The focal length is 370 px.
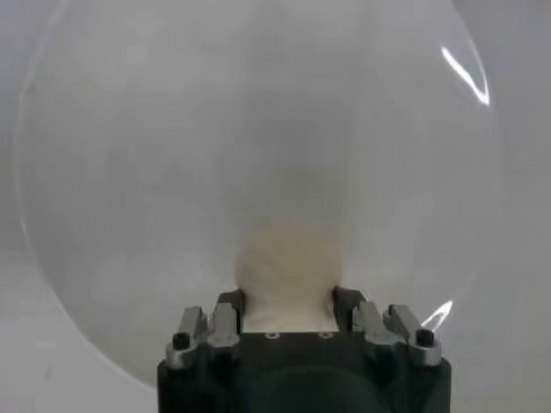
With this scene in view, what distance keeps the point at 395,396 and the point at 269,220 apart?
140 mm

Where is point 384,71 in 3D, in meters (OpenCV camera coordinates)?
(0.075, -0.093, 0.257)

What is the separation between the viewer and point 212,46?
23.0cm

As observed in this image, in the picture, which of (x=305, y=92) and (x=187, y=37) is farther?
(x=305, y=92)

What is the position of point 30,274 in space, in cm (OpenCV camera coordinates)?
(-15.0, 4.2, 22.3)

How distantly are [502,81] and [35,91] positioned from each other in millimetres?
323

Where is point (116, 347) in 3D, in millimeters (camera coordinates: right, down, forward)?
(-102, 90, 233)

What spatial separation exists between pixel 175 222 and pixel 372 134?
0.147 metres

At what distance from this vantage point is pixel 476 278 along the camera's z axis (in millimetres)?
298

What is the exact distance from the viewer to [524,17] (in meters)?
0.290

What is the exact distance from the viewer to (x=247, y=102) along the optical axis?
240mm

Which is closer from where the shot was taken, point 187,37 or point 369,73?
point 187,37

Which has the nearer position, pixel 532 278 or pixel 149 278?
pixel 149 278

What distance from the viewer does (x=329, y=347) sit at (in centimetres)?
15.3

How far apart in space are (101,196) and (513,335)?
344 millimetres

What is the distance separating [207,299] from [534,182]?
0.919 feet

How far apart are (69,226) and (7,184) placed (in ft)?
0.149

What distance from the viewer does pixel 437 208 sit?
27.6 cm

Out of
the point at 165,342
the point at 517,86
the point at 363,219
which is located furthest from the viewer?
the point at 517,86

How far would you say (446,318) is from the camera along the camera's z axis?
0.971 feet

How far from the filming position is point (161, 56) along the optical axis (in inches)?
8.72

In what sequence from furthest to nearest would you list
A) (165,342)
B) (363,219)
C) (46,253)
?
(363,219) → (165,342) → (46,253)

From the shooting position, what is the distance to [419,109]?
0.264m
